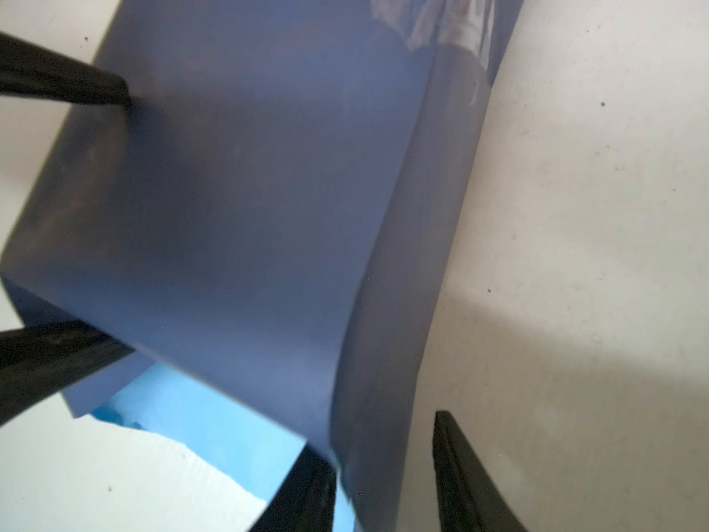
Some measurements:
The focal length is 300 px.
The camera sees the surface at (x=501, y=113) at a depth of 126 mm.
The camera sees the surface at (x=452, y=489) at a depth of 69 mm.
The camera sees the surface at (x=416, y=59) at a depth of 70 mm.
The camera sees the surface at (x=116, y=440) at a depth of 170 mm.
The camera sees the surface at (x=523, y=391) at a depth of 104 mm.
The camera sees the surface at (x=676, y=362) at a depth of 88 mm.
